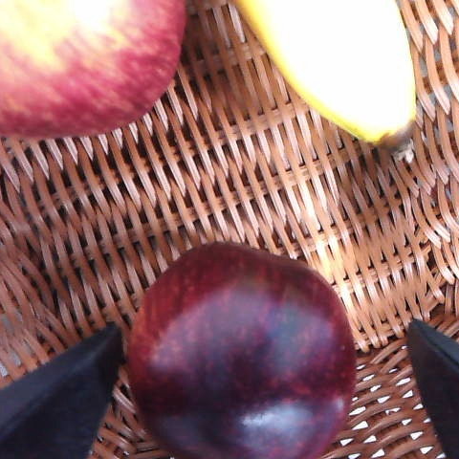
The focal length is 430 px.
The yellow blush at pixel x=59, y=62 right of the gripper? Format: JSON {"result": false}
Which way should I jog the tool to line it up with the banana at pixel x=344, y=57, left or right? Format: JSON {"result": "right"}
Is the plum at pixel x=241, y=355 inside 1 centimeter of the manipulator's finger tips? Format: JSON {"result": false}
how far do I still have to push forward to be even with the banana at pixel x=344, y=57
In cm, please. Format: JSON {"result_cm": 1.6}
